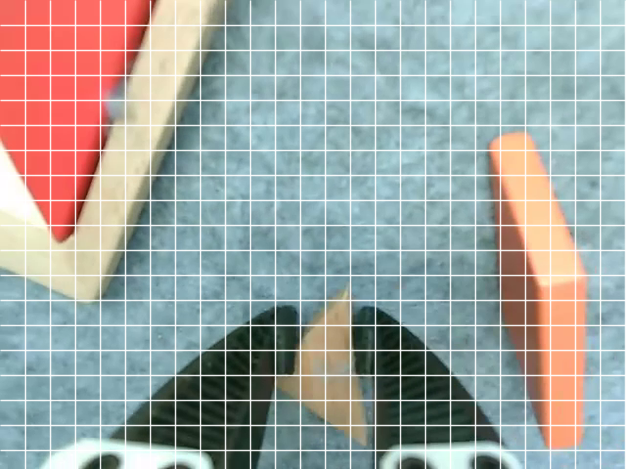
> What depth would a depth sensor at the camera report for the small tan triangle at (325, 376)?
119 millimeters or so.
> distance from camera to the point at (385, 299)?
It's roughly 117 millimeters from the lens.
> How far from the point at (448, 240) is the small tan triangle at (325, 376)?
About 49 millimeters apart.
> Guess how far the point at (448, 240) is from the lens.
Estimated at 109 millimeters.
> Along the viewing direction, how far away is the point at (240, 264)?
Looks like 113 millimeters.
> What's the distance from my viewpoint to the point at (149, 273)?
Somewhere near 114 millimeters.
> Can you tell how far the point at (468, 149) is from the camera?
100 millimeters from the camera.
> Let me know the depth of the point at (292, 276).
The depth is 114 millimeters.
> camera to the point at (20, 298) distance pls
I'd say 118 millimeters.
